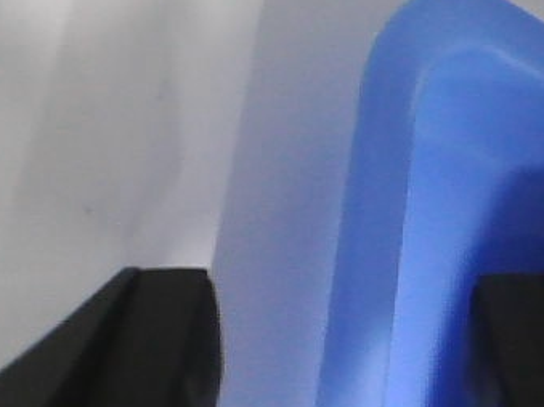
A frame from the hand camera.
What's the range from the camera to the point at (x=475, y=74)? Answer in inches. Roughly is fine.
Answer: about 8 inches
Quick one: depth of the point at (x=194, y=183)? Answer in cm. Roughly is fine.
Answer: about 18 centimeters
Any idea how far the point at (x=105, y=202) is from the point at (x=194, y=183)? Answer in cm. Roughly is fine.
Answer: about 2 centimeters
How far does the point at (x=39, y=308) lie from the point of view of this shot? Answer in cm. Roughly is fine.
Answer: about 16 centimeters
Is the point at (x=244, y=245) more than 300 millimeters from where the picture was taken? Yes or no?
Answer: no
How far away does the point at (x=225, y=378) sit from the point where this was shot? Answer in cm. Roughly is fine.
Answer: about 18 centimeters
